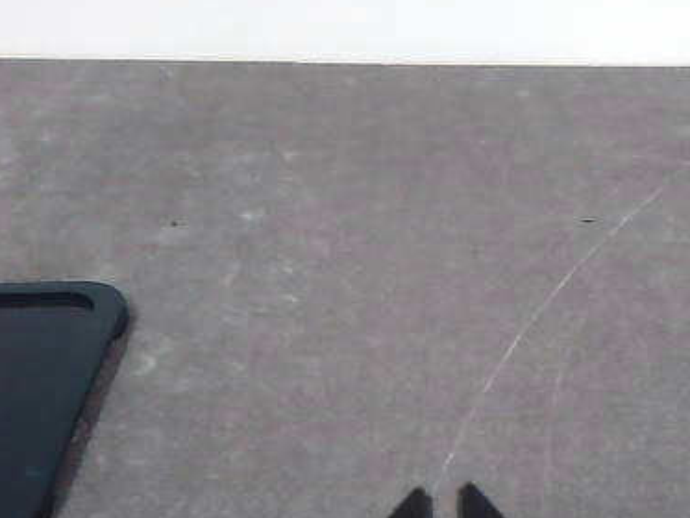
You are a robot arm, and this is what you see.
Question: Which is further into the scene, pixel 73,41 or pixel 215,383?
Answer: Pixel 73,41

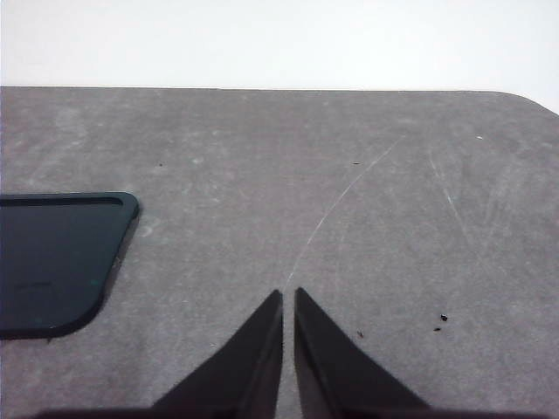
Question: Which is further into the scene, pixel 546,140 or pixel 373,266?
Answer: Pixel 546,140

